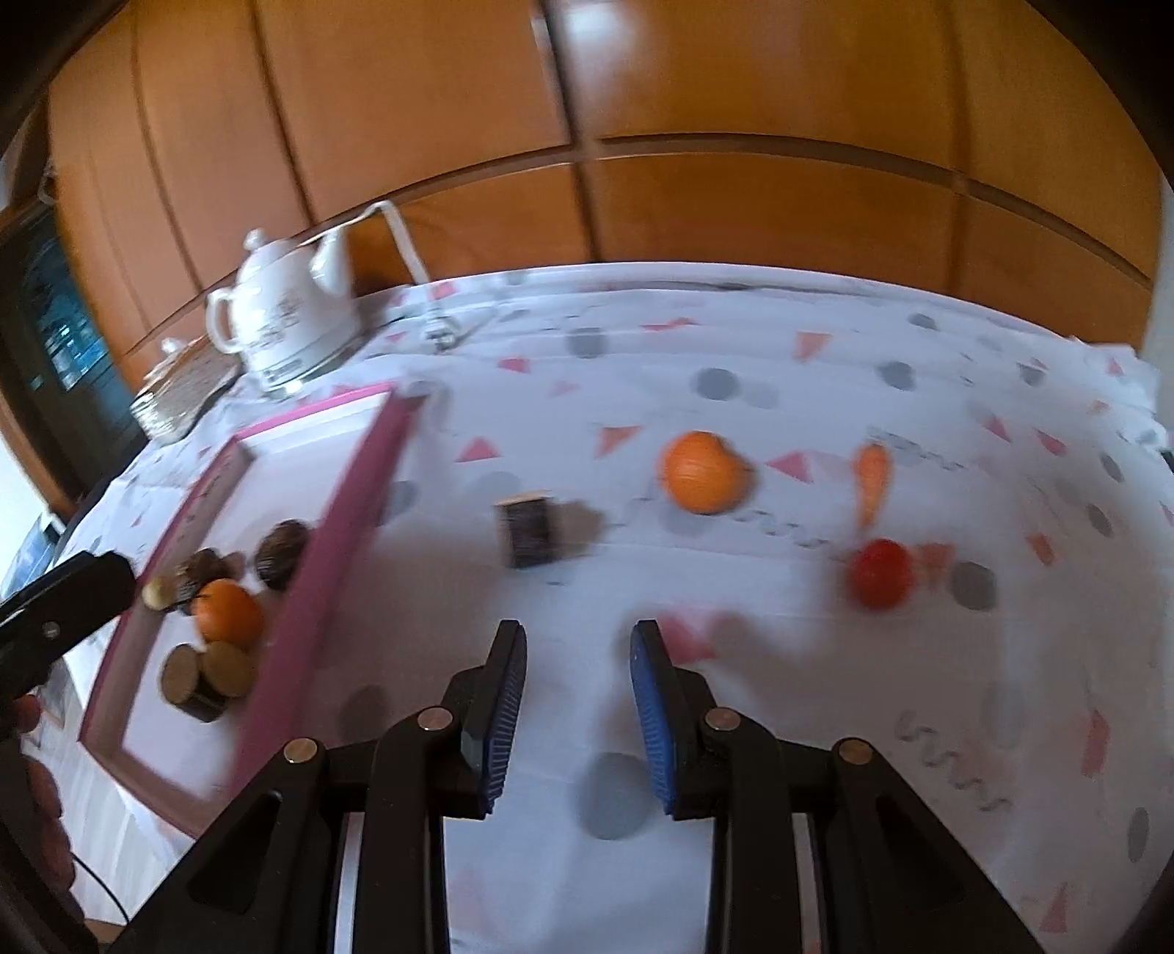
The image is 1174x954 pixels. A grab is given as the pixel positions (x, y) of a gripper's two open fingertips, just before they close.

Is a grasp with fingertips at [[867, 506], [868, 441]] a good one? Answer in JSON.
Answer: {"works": false, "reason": "slips"}

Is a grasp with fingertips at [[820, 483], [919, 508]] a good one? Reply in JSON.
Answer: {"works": true}

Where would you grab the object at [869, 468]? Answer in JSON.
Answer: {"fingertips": [[839, 473], [900, 489]]}

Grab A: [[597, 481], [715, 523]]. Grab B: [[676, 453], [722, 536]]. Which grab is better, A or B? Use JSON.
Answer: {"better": "B", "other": "slips"}

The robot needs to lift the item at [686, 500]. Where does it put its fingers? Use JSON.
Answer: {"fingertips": [[638, 487], [762, 498]]}

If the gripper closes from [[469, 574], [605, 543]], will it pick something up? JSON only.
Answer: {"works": true}

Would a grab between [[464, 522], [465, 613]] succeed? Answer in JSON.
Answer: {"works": false, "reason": "misses"}

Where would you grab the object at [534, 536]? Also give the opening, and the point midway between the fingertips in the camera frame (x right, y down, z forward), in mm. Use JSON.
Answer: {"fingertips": [[486, 561], [582, 532]], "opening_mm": 44, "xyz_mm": [-18, 15, 200]}

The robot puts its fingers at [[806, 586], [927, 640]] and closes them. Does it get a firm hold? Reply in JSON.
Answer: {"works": false, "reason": "slips"}

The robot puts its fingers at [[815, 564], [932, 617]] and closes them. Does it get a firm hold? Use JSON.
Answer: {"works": true}

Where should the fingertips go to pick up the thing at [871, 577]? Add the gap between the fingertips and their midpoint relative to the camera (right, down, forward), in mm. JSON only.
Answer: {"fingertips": [[831, 553], [922, 617]], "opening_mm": 52, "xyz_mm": [128, 31, 160]}

